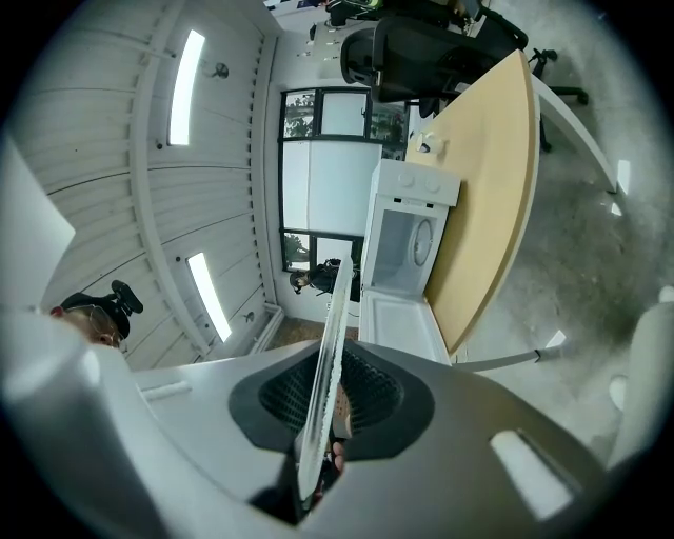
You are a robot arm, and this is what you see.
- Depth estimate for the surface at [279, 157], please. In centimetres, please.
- About 239.1 centimetres.
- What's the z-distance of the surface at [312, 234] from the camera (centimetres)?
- Estimated at 291.8 centimetres.
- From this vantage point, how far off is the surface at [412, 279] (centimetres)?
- Its depth is about 60.9 centimetres.
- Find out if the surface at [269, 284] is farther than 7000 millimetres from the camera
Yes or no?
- no
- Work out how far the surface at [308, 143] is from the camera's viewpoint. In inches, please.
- Depth: 87.6 inches.
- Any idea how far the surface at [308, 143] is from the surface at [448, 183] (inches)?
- Approximately 105.6 inches.
